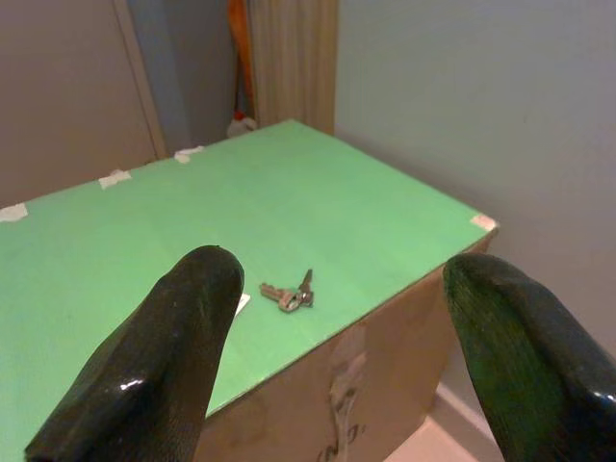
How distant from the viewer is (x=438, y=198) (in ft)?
1.70

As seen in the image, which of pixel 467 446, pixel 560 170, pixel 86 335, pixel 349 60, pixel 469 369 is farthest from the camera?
pixel 467 446

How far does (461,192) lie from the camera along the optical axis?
1.773ft

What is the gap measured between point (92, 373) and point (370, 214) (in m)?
0.45

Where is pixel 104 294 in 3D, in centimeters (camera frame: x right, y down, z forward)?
(-21.9, 6.8, 41.3)

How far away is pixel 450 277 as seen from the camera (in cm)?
10.0

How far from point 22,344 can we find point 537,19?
597 mm

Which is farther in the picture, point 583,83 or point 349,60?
point 349,60

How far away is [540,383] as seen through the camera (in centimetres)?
6.4

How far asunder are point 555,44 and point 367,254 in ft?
0.94

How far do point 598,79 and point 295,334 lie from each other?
37.9cm

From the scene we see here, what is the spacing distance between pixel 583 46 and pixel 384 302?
0.31 m

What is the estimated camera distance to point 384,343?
0.43 metres

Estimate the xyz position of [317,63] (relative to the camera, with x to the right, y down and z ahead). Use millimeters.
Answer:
(12, -346, 812)

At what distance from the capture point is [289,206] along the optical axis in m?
0.52

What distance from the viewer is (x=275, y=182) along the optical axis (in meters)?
0.56

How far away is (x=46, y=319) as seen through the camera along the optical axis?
1.282 ft

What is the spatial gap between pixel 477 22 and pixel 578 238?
27.3 cm

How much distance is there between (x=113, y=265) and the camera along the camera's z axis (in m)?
0.45

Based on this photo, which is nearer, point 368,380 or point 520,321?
point 520,321

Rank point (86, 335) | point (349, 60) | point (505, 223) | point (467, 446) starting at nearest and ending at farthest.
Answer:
1. point (86, 335)
2. point (505, 223)
3. point (349, 60)
4. point (467, 446)

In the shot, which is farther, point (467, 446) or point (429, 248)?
point (467, 446)

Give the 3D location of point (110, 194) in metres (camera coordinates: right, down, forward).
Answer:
(-0.290, -0.051, 0.564)
